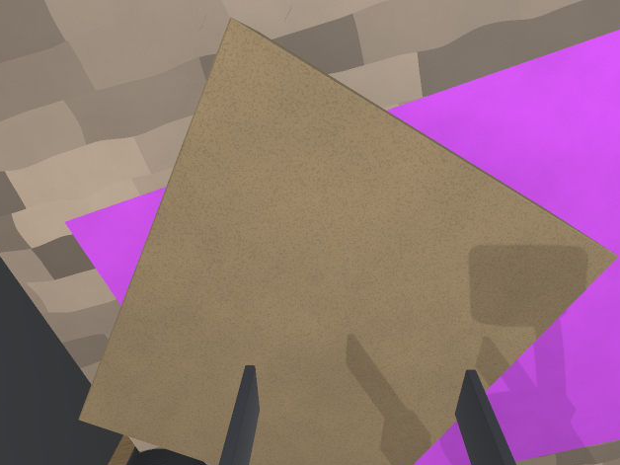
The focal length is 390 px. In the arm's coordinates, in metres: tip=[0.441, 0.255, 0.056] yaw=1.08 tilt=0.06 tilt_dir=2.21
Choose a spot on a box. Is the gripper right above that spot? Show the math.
Box: at (325, 282)
Going straight down, the gripper lands at: (344, 265)
Error right in the image ≈ -0.010 m
Error up in the image ≈ -0.010 m
Image right, in the arm's axes = (cos(yaw), sin(yaw)) = (cos(1.08), sin(1.08)) = (0.471, 0.882)
Image up, in the arm's axes = (-sin(yaw), cos(yaw)) = (-0.882, 0.471)
Move = error right × image right + error up × image up = -0.010 × (0.471, 0.882) + (-0.010) × (-0.882, 0.471) = (0.004, -0.014) m
New position = tip + move = (0.441, 0.255) + (0.004, -0.014) = (0.445, 0.241) m
Length of the move = √(0.004² + (-0.014)²) = 0.015 m
Lined up (within 0.02 m)? 0.015 < 0.02, so yes
